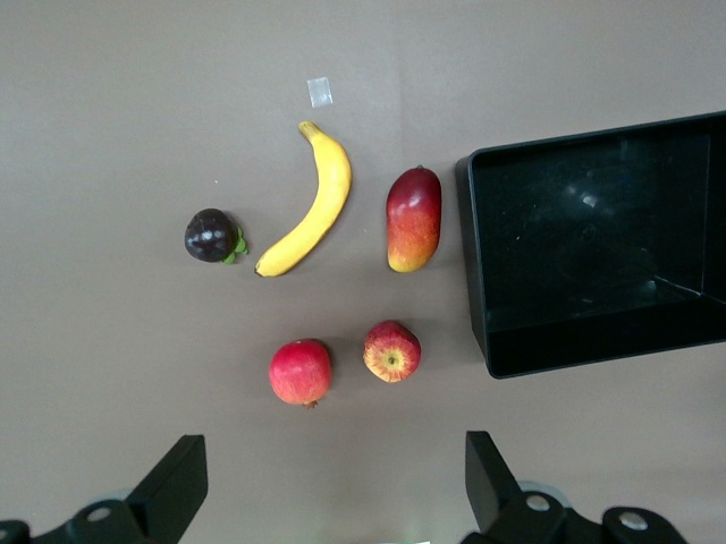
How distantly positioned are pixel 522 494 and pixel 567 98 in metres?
0.51

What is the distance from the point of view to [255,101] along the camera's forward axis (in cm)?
50.8

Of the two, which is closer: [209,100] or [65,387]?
[209,100]

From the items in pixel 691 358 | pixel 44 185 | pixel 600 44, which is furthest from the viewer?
pixel 691 358

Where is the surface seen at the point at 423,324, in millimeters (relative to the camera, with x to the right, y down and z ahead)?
(75, 62, 575)

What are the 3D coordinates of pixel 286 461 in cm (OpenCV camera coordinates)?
(-11.5, 26.5, 62.8)

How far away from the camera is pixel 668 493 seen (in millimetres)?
635

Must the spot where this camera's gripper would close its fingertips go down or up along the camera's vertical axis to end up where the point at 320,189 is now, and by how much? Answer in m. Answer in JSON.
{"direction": "up", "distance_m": 0.161}

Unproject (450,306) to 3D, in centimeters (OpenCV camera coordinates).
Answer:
(10.9, 3.8, 56.9)

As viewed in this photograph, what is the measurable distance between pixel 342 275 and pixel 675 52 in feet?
1.51

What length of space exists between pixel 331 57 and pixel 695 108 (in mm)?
426

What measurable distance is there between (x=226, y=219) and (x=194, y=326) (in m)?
0.16

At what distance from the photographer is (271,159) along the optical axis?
20.62 inches

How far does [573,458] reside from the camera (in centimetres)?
62.3

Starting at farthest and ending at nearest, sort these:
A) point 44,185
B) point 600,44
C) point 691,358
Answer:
point 691,358, point 44,185, point 600,44

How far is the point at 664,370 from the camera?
589mm

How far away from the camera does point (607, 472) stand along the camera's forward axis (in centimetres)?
62.8

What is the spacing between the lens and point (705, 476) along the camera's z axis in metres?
0.63

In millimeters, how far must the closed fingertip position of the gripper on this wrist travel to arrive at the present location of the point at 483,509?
58

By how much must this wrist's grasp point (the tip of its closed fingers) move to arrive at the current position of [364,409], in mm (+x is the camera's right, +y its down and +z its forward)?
(8, 121, 441)

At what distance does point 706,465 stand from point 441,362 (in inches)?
16.40

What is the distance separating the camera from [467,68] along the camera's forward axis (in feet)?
1.63

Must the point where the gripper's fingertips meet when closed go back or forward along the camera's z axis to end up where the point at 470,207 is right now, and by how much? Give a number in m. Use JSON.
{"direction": "forward", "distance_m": 0.283}

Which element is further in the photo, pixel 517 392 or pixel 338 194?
pixel 517 392

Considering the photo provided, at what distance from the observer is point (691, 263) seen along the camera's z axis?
1.811ft

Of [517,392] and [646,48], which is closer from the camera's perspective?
[646,48]

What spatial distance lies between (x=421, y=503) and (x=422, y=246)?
15.68 inches
